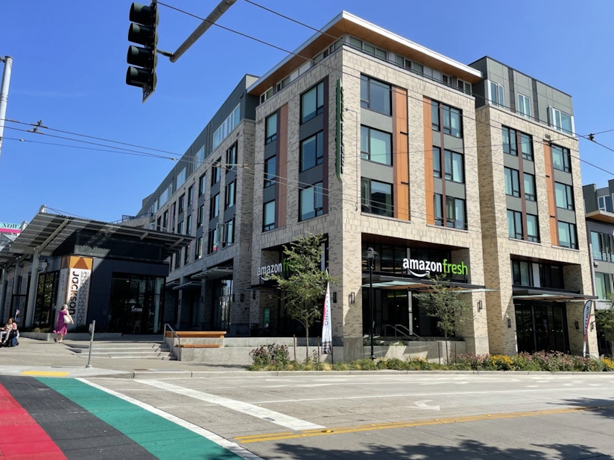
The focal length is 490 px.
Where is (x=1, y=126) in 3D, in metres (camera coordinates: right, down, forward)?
(-8.24, -2.79, 13.33)

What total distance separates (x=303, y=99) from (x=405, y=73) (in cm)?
688

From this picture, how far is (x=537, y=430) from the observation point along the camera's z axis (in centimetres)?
918

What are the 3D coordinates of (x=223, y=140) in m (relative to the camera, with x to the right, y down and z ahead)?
(-7.46, -7.99, 43.88)

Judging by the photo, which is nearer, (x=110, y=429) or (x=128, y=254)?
(x=110, y=429)

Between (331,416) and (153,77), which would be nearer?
(153,77)

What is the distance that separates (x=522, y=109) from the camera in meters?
38.8

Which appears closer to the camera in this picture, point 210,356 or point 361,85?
point 210,356

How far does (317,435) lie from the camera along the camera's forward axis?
25.9 feet

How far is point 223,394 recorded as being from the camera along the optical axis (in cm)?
1238

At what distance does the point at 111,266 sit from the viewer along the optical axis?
1203 inches

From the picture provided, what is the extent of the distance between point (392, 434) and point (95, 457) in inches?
182

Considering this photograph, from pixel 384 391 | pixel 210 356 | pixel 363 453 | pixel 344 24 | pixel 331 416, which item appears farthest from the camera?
pixel 344 24

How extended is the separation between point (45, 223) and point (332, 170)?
1639cm

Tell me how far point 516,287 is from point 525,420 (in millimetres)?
27882

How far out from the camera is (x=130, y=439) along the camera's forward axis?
7234 millimetres

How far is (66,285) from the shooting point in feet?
93.8

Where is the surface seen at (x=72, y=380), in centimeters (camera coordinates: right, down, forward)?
(-664, 427, 1397)

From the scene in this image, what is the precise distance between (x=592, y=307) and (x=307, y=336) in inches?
1105

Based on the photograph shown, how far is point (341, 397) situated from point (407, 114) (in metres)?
23.1

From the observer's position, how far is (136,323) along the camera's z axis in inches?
1281

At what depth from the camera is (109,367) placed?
17.4 meters

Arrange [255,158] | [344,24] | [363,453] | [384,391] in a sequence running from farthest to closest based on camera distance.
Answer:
[255,158]
[344,24]
[384,391]
[363,453]
